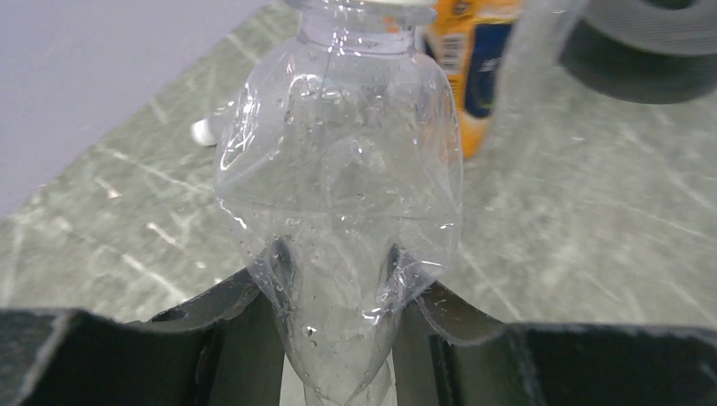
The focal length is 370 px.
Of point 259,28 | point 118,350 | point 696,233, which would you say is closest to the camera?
point 118,350

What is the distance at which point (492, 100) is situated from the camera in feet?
1.108

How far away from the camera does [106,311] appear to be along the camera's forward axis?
0.361m

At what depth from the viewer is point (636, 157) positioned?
0.383 m

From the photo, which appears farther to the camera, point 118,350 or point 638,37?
point 638,37

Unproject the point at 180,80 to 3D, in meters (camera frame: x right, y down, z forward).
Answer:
(-0.248, -0.170, 0.519)

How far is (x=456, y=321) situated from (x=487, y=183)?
0.335m

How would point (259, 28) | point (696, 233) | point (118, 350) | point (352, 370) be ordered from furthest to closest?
point (259, 28)
point (696, 233)
point (352, 370)
point (118, 350)

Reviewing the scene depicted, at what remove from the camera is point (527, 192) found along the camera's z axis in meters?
0.377

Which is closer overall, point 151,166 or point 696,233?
point 696,233

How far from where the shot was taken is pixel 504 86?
0.451 metres

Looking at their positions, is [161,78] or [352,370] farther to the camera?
[161,78]

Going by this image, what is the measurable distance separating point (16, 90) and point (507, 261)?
53.3cm

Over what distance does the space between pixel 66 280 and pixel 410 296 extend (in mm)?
431

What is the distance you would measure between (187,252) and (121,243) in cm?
7.9

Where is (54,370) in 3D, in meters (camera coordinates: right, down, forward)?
(-0.028, 0.015, 0.034)

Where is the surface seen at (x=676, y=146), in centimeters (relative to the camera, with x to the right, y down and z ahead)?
(33.2, -5.9, 38.5)

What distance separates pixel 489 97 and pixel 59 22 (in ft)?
1.484

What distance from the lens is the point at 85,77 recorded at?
440 millimetres

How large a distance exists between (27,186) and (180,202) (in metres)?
0.196

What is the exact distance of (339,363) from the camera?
8.8 centimetres

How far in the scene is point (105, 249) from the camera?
39.6 cm

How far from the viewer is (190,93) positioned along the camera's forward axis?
503 mm
